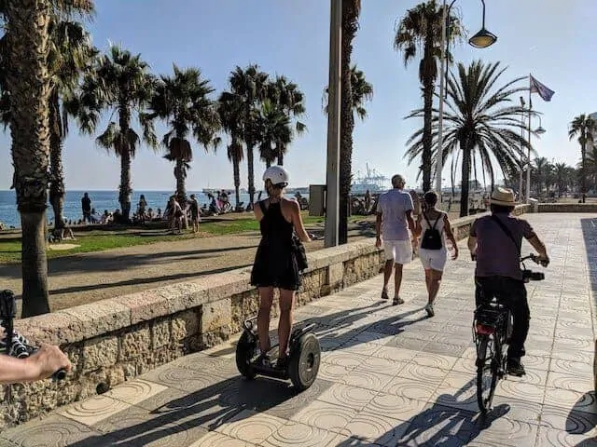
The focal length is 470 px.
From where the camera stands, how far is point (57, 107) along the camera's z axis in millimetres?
16719

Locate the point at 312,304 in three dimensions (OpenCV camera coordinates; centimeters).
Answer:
(21, 116, 673)

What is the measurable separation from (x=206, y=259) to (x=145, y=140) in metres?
15.1

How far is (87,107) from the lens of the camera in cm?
2152

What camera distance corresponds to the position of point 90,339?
3578 millimetres

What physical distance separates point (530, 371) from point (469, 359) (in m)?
0.53

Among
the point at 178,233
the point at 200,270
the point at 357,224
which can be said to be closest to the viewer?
the point at 200,270

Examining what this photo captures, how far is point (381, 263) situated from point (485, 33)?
7162 mm

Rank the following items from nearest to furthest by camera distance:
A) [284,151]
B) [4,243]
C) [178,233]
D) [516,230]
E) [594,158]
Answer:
[516,230]
[4,243]
[178,233]
[284,151]
[594,158]

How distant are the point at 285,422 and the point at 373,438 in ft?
2.01

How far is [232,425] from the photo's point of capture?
3219 mm

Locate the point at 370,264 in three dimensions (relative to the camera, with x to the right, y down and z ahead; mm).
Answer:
(1369, 769, 8836)

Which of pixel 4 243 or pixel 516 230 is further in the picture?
pixel 4 243

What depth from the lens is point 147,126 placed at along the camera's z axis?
24453mm

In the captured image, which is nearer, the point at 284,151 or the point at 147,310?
the point at 147,310

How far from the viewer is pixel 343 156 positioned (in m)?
13.5

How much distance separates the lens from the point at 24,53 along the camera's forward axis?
585 cm

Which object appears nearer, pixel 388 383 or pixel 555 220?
pixel 388 383

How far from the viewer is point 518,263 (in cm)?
364

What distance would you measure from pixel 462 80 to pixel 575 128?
147 ft

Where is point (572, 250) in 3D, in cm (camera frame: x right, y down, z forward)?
(751, 76, 1280)

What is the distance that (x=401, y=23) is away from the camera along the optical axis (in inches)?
765

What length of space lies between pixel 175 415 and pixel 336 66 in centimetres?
681
